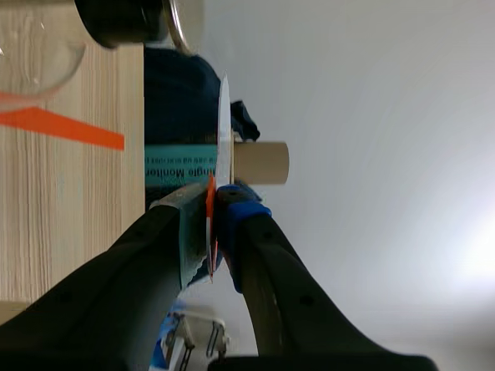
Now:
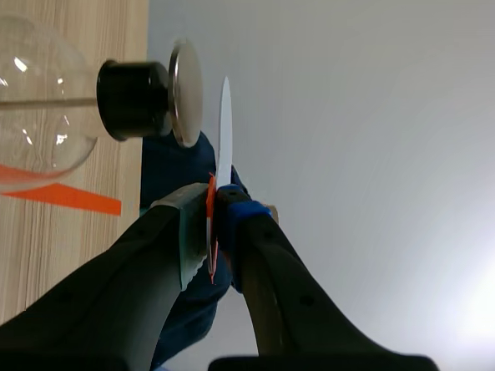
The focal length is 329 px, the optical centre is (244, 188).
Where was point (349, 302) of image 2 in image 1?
[354, 242]
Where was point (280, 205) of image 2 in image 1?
[290, 144]
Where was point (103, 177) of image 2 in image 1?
[102, 108]
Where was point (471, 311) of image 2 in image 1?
[473, 252]
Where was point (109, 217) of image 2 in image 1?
[112, 152]
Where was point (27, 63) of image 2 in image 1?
out of view
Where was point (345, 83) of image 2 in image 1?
[367, 9]
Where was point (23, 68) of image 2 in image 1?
out of view
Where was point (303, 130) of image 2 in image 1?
[317, 64]
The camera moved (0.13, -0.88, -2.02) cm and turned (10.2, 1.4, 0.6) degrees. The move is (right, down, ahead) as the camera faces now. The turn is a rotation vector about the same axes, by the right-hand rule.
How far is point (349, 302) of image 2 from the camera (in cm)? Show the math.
Same point in image 1: (354, 242)
Lens distortion: small
Corrected for the turn = (354, 242) rotated by (-10.2, -1.4, -0.6) degrees = (351, 303)
Shift in x = 351 - 349 = 2 px, too small to triangulate
Estimated depth ≈ 138.2 cm
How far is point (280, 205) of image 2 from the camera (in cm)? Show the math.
Same point in image 1: (290, 144)
Lens distortion: small
Corrected for the turn = (290, 144) rotated by (-10.2, -1.4, -0.6) degrees = (281, 202)
Shift in y = 202 - 205 = -3 px, too small to triangulate
Estimated depth ≈ 108.7 cm
